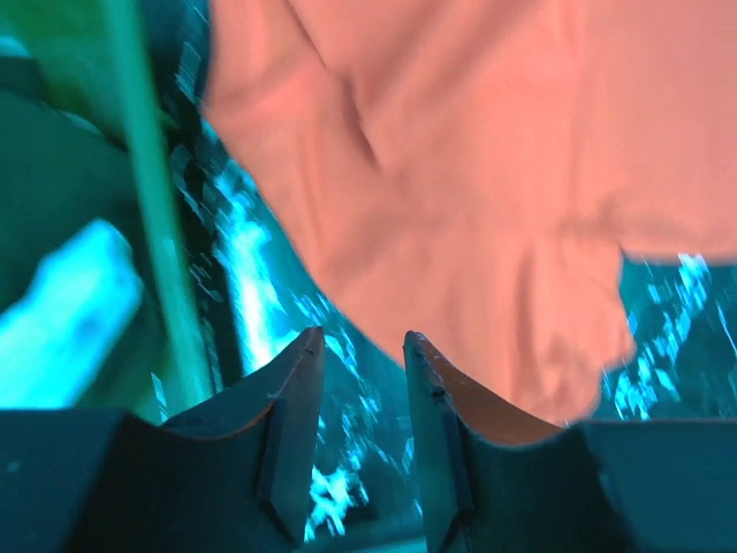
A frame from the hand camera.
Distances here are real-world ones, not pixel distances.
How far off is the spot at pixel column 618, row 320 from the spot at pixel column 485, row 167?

Measured point to point, the spot at pixel column 485, row 167 and the spot at pixel column 618, row 320 are 0.153 m apart.

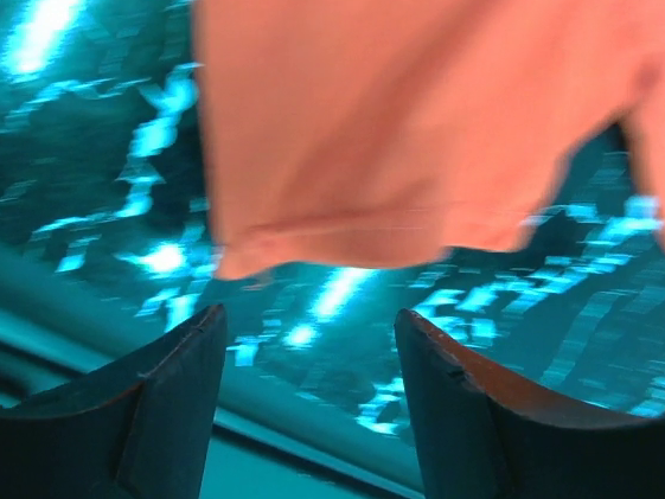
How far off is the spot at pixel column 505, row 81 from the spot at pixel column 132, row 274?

Measured point to point, the spot at pixel column 132, row 274 and the spot at pixel column 505, row 81 are 0.154 m apart.

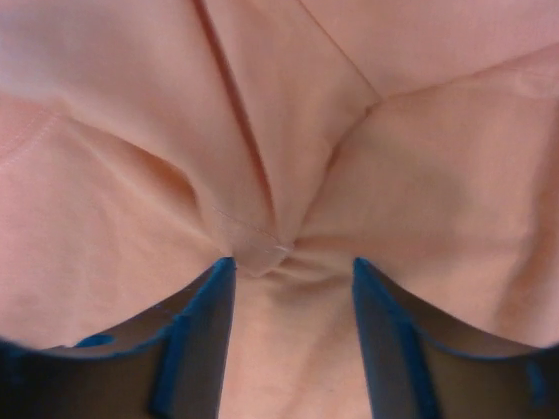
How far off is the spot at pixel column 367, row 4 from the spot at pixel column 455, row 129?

Measured point to point, the spot at pixel column 455, row 129 and the spot at pixel column 367, row 4 are 0.053 m apart.

